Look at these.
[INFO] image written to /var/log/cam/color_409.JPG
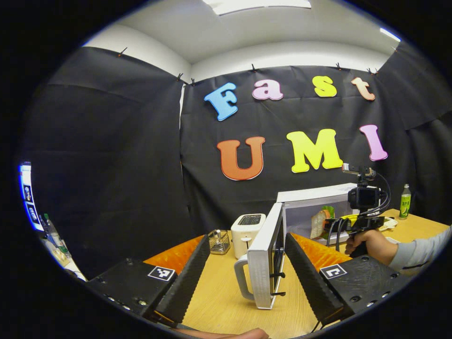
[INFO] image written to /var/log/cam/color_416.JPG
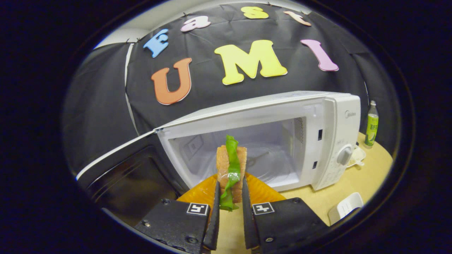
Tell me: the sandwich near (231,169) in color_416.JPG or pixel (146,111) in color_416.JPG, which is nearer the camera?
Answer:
the sandwich near (231,169) in color_416.JPG
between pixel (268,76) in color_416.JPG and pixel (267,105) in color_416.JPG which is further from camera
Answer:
pixel (268,76) in color_416.JPG
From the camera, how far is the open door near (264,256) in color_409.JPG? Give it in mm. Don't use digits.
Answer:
one hundred sixty-two millimetres
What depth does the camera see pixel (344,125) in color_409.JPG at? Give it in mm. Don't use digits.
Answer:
six hundred ninety-nine millimetres
